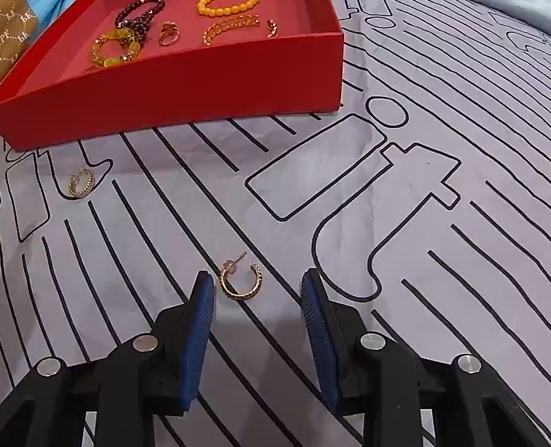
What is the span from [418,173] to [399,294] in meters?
0.063

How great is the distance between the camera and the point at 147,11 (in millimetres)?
266

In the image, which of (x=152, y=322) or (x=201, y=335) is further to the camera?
(x=152, y=322)

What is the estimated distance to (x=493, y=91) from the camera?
180 millimetres

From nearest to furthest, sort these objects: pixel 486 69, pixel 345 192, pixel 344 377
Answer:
pixel 344 377
pixel 345 192
pixel 486 69

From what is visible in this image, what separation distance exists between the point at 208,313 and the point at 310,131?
0.361ft

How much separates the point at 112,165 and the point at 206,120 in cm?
6.1

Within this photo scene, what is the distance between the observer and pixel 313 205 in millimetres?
149

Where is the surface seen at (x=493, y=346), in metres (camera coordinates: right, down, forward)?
(0.092, 0.053, 0.109)

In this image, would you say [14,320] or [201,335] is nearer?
[201,335]

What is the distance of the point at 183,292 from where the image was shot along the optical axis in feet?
0.444

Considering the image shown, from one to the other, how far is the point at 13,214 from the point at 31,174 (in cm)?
3.2

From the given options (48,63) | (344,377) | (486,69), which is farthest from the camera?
(48,63)

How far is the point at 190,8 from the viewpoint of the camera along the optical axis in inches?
10.53

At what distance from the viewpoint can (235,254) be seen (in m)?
0.141

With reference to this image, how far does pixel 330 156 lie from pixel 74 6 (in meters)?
0.304

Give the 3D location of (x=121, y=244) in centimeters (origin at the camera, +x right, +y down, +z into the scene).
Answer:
(-7.5, 1.1, 14.8)

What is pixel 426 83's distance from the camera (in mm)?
185

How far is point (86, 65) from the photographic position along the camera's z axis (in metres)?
0.238

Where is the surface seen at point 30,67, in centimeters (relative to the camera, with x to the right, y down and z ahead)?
(-20.3, -12.7, 19.3)

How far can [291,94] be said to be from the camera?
0.162 meters

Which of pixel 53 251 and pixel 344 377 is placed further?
pixel 53 251

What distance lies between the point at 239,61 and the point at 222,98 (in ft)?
0.088
